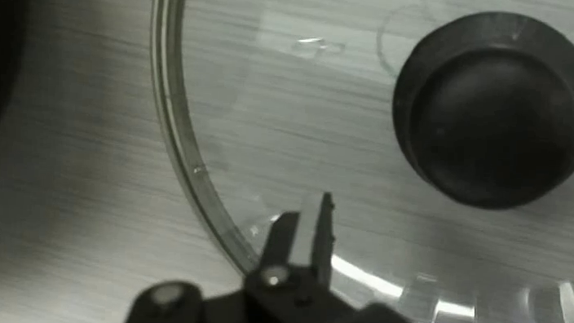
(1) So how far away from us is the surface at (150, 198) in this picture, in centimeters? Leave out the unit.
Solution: 26.4
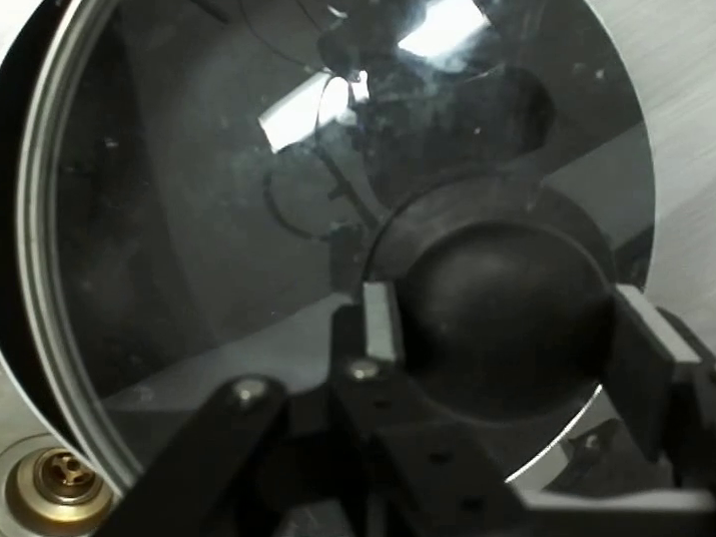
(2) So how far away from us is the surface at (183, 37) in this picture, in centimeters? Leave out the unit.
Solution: 18.7
